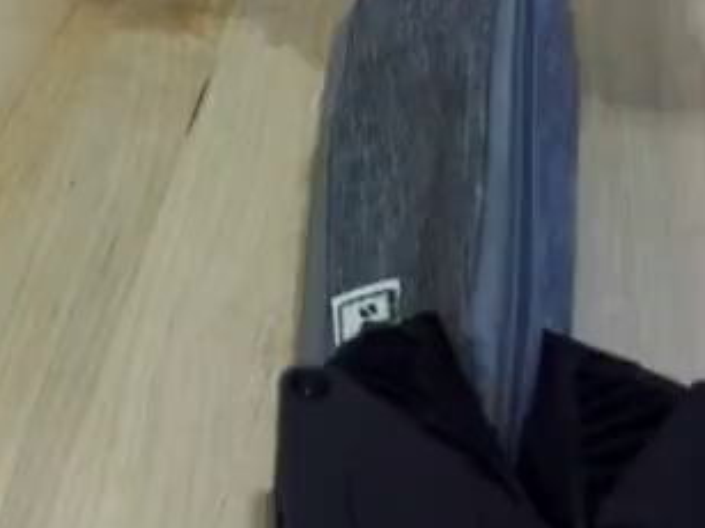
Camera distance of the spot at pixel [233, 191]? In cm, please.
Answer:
29.5 cm
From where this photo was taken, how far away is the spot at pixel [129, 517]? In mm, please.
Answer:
232 mm
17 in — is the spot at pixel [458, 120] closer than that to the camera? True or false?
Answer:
true
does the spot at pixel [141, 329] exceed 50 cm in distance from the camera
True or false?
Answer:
false
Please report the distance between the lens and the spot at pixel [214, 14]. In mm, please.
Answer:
342 mm
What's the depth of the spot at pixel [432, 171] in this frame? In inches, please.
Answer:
8.3 in
